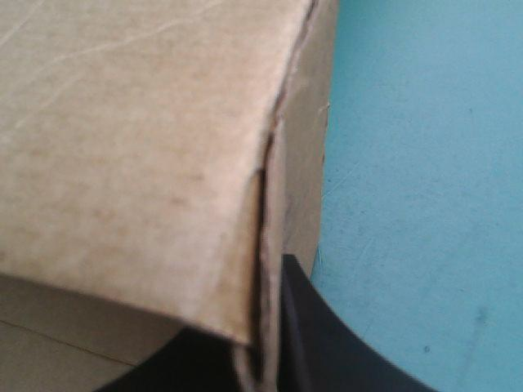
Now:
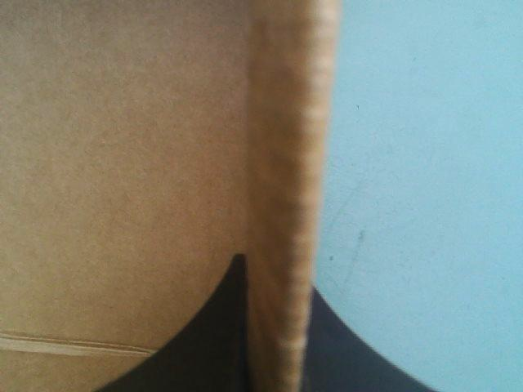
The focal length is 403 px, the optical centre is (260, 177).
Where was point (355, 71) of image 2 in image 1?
[465, 64]
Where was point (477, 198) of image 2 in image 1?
out of view
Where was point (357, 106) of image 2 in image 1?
[469, 110]
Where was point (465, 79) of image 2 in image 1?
out of view
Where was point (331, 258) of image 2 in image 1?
[427, 349]
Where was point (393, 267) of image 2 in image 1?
out of view
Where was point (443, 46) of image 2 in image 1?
out of view
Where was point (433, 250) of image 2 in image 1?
out of view
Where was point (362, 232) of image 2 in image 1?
[483, 309]
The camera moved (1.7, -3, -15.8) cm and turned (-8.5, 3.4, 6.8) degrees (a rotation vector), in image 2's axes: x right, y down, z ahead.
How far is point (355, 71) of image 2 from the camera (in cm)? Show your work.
Same point in image 1: (465, 64)
Lens distortion: small
With the camera's turn undone = (465, 64) rotated by (8.5, -3.4, -6.8) degrees = (428, -23)
Parallax in y = -23 - 71 = -94 px
Pixels from centre = -23 - 177 = -200 px
Depth = (focal length * move down - pixels from centre * move ahead) / parallax = (403 * (-3) - (-200) * (-15.8)) / (-94) = (-1209 - 3160) / (-94) = -4369 / (-94) = 46.5 cm
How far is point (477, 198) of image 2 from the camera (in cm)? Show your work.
Same point in image 1: out of view, so can't triangulate
Depth by eye: about 41.0 cm
